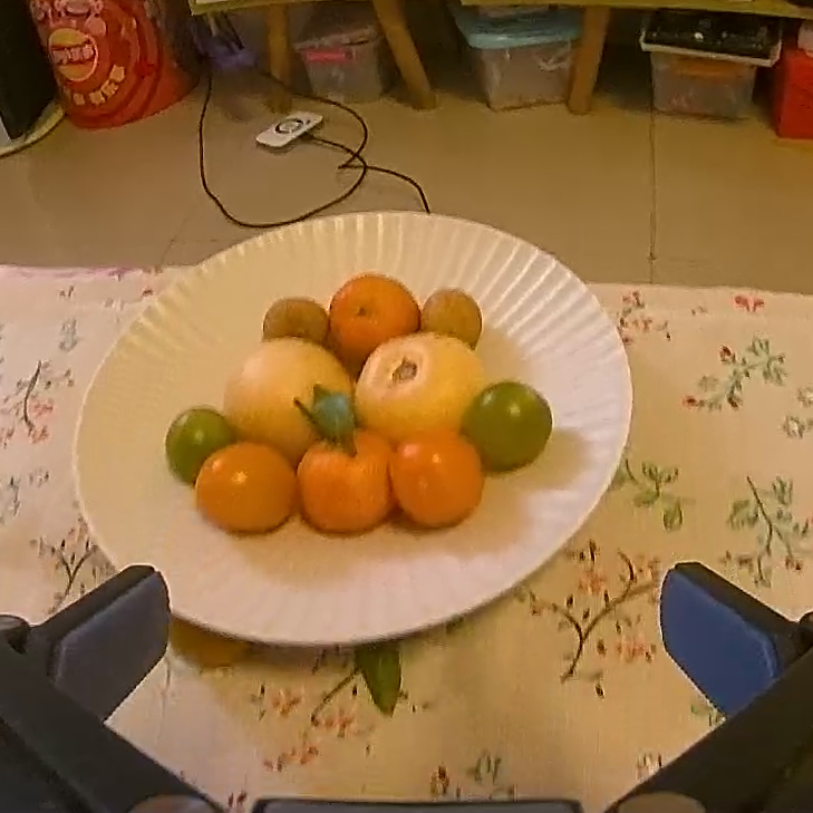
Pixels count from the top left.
- If the image is turned a quarter turn clockwise, does the green leaf at pixel (380, 668) end up lower or higher than the green tomato at pixel (505, 422)?
- Higher.
- Listing them left to right as the camera sees them, which should I name first, the green leaf at pixel (380, 668) or the green tomato at pixel (505, 422)?
- The green leaf.
